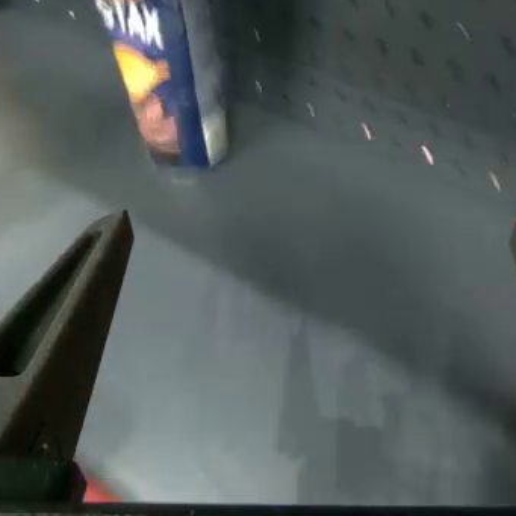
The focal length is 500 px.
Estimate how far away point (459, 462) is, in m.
0.282
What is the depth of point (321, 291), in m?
0.347
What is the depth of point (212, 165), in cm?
40.6
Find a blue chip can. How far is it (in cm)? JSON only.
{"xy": [152, 2], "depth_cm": 27.0}
